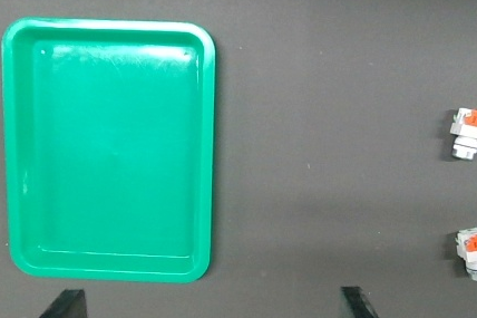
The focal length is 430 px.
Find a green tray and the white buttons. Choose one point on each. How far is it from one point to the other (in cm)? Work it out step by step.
Green tray: at (110, 148), depth ≈ 57.0 cm
White buttons: at (470, 132), depth ≈ 53.4 cm
Offset across the image ≈ 45.8 cm
Depth offset = 57.0 − 53.4 = 3.6 cm
Total distance = √(offset across the image² + depth offset²) = √(45.8² + 3.6²) = 45.9 cm
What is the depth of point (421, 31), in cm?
54.5
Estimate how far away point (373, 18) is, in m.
0.544
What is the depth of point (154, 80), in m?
0.557
